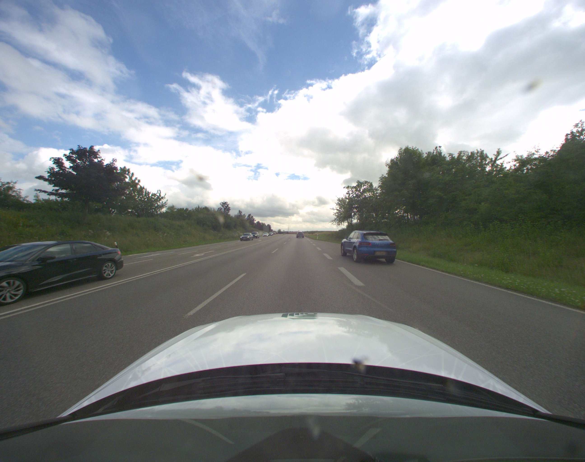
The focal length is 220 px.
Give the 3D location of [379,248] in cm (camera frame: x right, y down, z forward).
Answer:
(366, 80, 963)

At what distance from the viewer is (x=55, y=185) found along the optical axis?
70.1 feet

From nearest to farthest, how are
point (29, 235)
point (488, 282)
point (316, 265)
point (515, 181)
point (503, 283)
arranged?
point (503, 283) < point (488, 282) < point (316, 265) < point (515, 181) < point (29, 235)

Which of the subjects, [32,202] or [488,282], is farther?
[32,202]

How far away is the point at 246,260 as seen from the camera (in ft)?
39.0

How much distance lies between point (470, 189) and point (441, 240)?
5116mm

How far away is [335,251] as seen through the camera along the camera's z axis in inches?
662

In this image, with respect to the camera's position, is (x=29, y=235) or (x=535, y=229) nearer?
(x=535, y=229)

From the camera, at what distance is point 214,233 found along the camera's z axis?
4658cm

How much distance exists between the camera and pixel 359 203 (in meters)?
33.9

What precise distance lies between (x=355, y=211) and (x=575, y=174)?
27.1 meters

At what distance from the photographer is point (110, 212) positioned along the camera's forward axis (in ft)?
101

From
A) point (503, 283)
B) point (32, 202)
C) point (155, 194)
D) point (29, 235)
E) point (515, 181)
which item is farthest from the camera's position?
point (155, 194)

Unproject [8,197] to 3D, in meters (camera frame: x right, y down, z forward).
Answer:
(-26.57, -2.93, 20.22)

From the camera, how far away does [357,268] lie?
29.0 ft

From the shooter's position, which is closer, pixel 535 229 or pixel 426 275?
pixel 426 275

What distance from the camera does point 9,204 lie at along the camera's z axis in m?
20.6

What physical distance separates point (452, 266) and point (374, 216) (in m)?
21.6

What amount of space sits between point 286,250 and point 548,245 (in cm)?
1503

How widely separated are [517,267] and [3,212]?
32251 millimetres

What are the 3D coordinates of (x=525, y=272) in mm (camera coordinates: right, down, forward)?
(8901, 1652, 8508)

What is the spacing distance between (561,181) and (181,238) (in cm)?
3745

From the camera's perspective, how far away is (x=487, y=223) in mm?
15149
